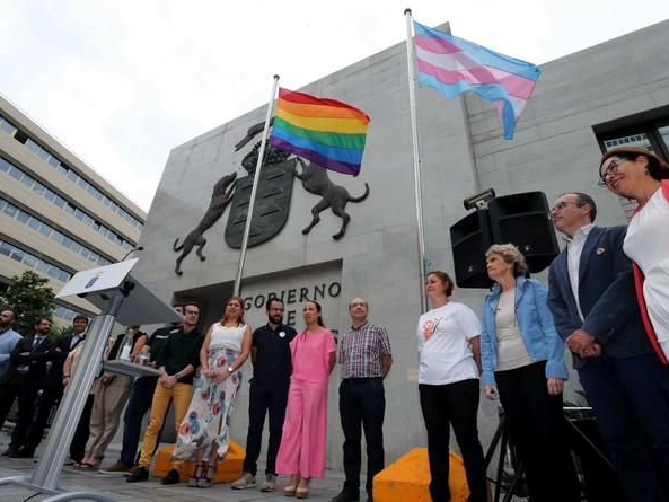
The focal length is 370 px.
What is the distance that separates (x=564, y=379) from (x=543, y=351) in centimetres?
18

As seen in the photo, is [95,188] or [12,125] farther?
[95,188]

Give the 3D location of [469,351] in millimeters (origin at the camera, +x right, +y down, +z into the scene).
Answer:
(947, 702, 2587)

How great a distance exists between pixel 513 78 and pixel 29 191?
34.6 meters

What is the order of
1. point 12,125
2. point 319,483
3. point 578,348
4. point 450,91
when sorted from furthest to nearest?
point 12,125 → point 450,91 → point 319,483 → point 578,348

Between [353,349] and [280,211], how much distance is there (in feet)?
17.1

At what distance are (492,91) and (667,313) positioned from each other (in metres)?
4.54

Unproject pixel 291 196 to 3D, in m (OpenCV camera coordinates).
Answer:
(-0.91, -1.16, 7.99)

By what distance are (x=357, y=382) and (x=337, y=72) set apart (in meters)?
8.12

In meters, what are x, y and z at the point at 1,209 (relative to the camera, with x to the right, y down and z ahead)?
(-23.08, -2.90, 26.46)

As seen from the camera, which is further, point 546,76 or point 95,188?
point 95,188

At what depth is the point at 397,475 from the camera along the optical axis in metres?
2.62

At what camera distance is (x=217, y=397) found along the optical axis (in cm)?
326

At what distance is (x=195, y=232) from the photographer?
8935 millimetres

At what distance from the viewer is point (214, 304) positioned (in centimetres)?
870

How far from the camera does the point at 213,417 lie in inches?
125

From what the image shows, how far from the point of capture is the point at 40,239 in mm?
29139

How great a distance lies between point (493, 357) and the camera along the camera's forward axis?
2307mm

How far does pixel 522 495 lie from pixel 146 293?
2.71 meters

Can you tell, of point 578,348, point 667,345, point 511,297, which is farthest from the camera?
point 511,297

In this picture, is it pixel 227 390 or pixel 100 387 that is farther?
pixel 100 387

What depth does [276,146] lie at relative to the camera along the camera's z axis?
5597 millimetres

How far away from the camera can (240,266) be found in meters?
4.96
